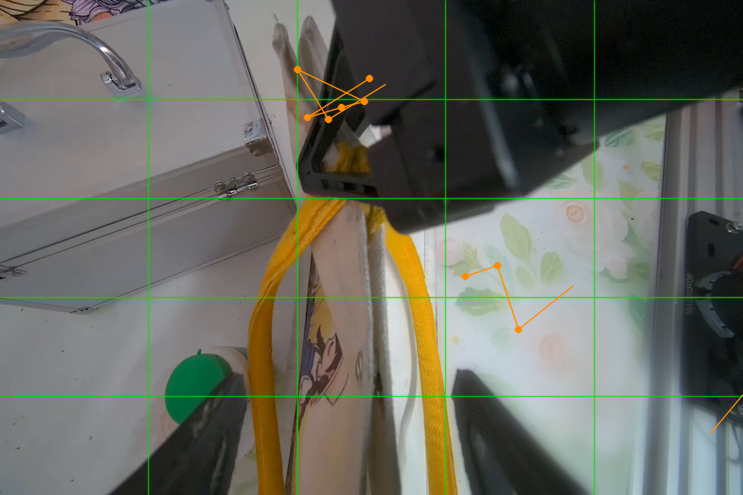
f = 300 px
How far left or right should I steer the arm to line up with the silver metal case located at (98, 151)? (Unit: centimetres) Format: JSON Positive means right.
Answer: {"right_cm": -17.0}
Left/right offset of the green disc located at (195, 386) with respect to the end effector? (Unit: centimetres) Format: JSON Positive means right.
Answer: {"right_cm": -10.2}
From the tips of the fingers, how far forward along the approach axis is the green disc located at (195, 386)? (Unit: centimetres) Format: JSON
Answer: {"result_cm": 6.5}
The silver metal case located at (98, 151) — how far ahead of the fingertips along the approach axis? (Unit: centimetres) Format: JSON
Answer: {"result_cm": 13.6}
